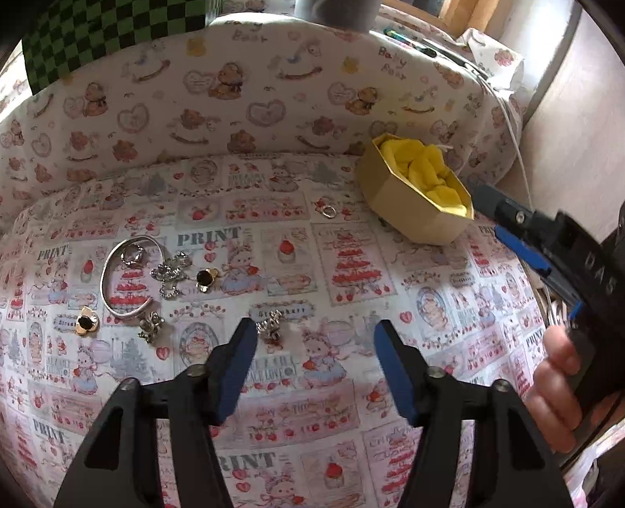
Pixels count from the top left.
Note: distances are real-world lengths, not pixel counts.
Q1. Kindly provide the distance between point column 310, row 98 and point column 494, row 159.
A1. About 30.9 centimeters apart.

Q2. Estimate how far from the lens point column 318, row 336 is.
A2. 15.5 centimeters.

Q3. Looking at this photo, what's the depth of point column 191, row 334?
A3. Point column 191, row 334 sits about 14.0 centimeters away.

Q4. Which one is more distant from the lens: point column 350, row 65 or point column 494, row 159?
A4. Point column 494, row 159 sits farther back.

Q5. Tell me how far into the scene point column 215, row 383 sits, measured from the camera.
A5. That's 6.7 centimeters.

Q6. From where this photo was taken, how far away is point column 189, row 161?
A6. It's about 21.7 centimeters away.

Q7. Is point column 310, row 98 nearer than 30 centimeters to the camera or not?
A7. Yes

